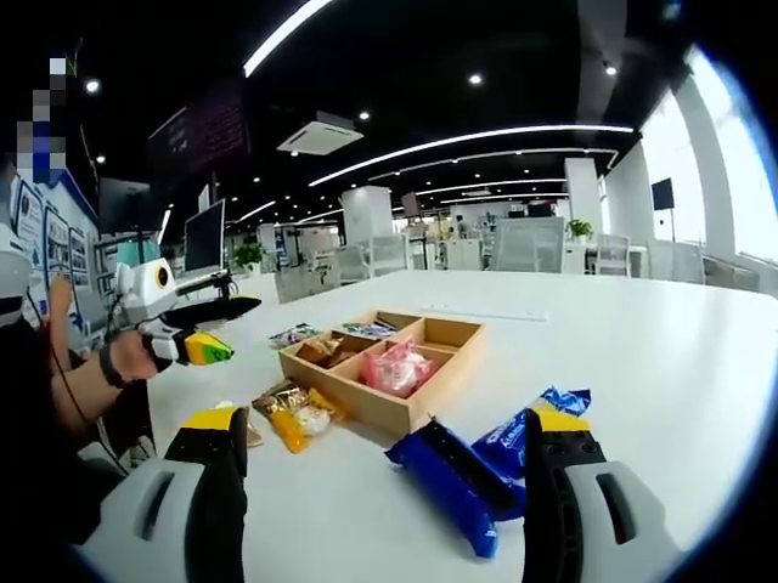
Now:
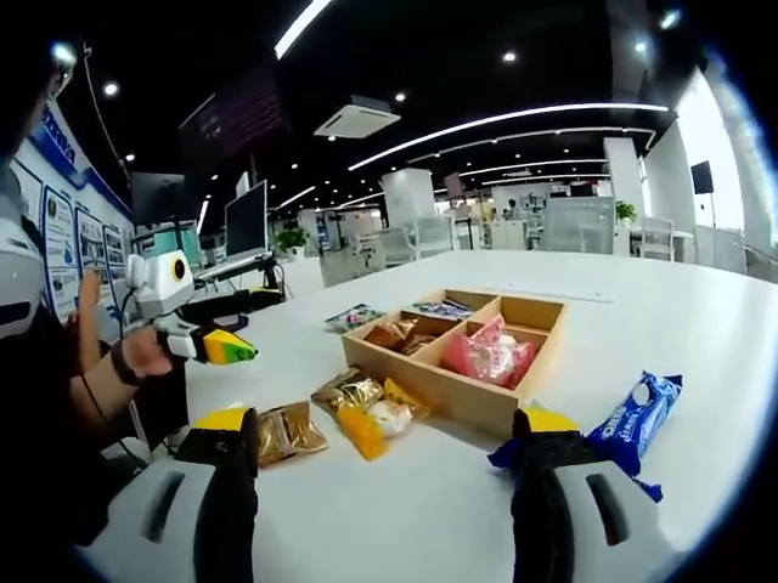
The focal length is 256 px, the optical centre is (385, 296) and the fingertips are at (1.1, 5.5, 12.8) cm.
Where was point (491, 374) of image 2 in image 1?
[394, 386]
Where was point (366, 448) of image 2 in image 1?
[292, 444]
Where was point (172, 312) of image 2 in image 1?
[156, 318]
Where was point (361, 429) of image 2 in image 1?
[288, 429]
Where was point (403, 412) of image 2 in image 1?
[321, 415]
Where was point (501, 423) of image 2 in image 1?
[398, 426]
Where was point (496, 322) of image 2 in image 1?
[407, 342]
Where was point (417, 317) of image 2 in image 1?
[343, 336]
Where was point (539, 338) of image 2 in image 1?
[445, 356]
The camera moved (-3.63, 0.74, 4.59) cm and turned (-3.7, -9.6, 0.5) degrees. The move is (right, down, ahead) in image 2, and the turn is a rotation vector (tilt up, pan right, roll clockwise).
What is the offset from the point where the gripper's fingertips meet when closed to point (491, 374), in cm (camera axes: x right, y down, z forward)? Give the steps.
In image 1: (394, 386)
Lens distortion: too large to triangulate
Estimated depth ≈ 17.7 cm
Right of the camera ≈ 8.1 cm
Down from the camera ≈ 6.0 cm
Offset = (right, down, depth) - fingertips = (8.1, 6.0, 17.7) - (1.1, 5.5, 12.8) = (7.0, 0.5, 4.9) cm
Between the fingers? no
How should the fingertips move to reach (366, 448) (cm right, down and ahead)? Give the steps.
In image 1: (292, 444)
Lens distortion: too large to triangulate
Estimated depth ≈ 16.8 cm
Right of the camera ≈ -1.4 cm
Down from the camera ≈ 11.5 cm
Offset = (right, down, depth) - fingertips = (-1.4, 11.5, 16.8) - (1.1, 5.5, 12.8) = (-2.5, 6.0, 4.0) cm
Between the fingers? no
